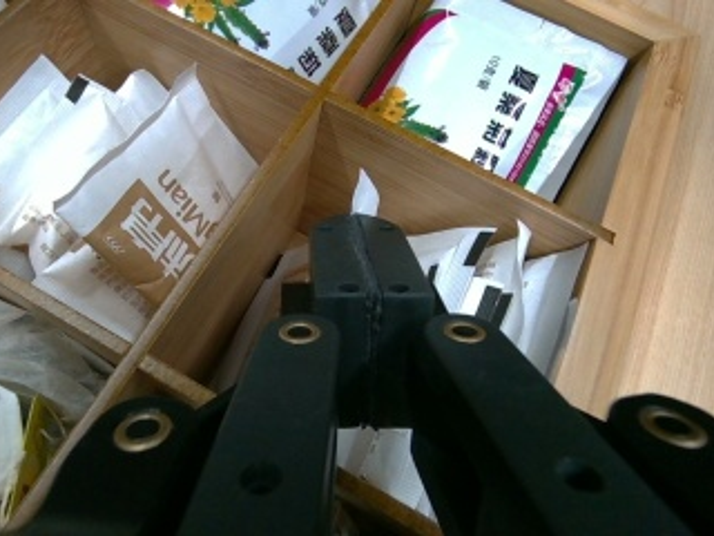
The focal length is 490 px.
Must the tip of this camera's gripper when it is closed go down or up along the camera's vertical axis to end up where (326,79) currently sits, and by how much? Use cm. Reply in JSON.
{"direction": "up", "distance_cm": 3.9}

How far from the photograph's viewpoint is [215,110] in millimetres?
126

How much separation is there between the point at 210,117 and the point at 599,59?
4.33 inches

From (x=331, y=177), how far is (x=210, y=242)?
4.5cm

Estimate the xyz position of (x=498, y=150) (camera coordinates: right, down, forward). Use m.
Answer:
(0.038, -0.032, 0.135)

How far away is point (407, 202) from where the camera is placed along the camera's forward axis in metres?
0.12

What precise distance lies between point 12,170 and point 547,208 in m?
0.12

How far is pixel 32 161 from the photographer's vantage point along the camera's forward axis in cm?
10.5

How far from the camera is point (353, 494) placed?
8.0 cm

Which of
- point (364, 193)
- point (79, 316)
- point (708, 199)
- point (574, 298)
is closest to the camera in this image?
point (79, 316)

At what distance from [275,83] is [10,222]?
6.9 cm

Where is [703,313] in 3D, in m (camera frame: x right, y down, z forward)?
(0.135, 0.018, 0.199)

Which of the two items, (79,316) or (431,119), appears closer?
(79,316)

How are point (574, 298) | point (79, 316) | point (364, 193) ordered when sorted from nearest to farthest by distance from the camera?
1. point (79, 316)
2. point (574, 298)
3. point (364, 193)

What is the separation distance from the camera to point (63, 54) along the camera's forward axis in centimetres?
11.8

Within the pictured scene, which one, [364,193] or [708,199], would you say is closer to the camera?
[364,193]

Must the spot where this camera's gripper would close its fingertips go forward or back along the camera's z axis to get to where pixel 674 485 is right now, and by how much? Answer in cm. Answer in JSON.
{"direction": "back", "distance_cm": 6.9}

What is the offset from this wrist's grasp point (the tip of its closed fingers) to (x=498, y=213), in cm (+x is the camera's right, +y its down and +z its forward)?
(3.6, -0.8, 0.6)

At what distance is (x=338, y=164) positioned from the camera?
122mm

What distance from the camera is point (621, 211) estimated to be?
11.2 cm

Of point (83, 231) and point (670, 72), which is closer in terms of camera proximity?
point (83, 231)

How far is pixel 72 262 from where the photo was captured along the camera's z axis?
0.10 metres

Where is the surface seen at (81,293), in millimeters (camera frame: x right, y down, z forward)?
(-60, 6, 101)

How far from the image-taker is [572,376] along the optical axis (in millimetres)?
94

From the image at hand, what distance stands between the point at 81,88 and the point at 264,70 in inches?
1.75

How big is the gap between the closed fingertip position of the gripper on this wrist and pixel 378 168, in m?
0.02

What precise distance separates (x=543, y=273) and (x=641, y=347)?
102 mm
